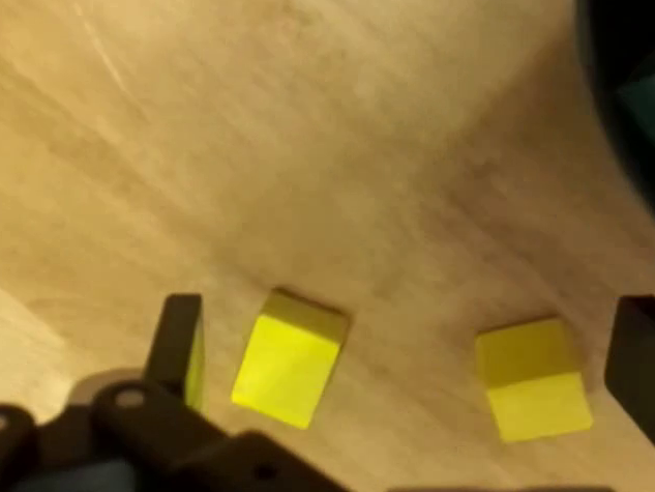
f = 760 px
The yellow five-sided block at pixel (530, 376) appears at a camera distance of 22.8 cm.
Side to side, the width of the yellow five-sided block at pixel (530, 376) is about 2.7 cm.
